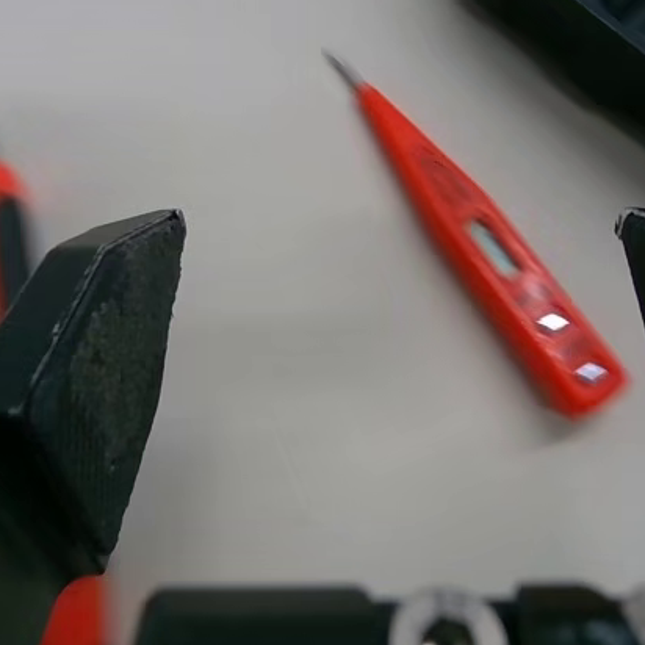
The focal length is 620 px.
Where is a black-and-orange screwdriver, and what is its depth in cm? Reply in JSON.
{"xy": [564, 357], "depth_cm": 15.7}
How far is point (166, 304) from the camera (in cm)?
8.9
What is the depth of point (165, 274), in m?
0.089
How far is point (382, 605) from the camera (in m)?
0.053
